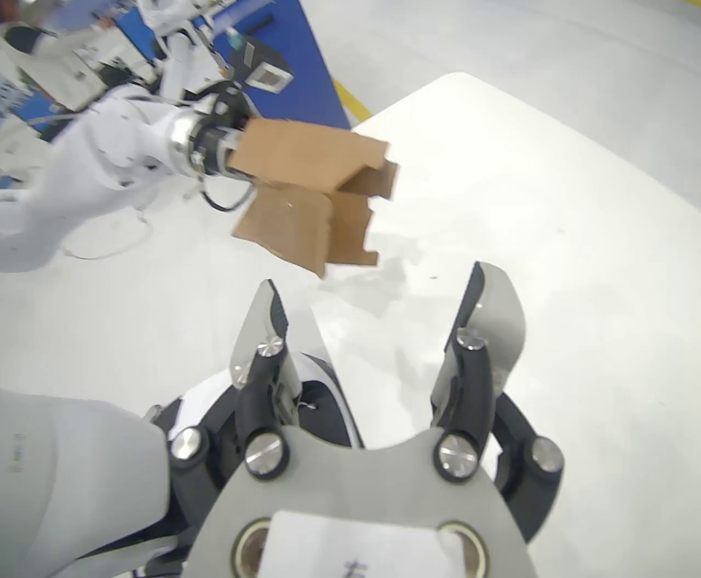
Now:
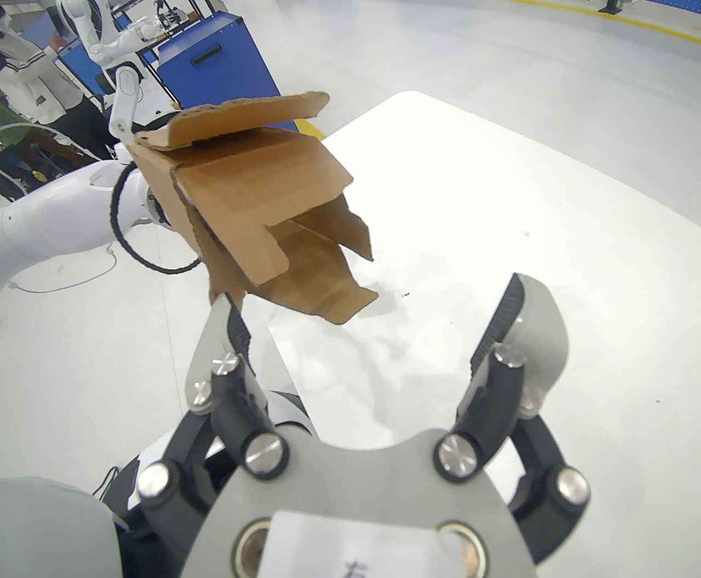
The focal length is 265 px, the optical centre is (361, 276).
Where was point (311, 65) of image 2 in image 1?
[359, 33]
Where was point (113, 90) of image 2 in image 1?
[165, 56]
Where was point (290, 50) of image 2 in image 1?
[339, 16]
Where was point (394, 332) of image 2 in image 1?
[418, 310]
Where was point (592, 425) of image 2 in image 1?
[593, 414]
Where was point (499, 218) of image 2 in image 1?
[535, 212]
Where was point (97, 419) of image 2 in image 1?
[143, 362]
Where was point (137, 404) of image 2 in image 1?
[179, 353]
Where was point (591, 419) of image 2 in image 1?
[593, 409]
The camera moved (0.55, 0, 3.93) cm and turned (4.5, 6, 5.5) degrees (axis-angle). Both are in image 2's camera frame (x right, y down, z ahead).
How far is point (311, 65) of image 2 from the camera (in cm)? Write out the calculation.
Match in image 1: (359, 33)
Lens distortion: too large to triangulate
Depth by eye ≈ 273.7 cm
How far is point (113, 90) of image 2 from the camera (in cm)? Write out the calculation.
Match in image 1: (165, 56)
Lens distortion: too large to triangulate
Depth by eye ≈ 160.4 cm
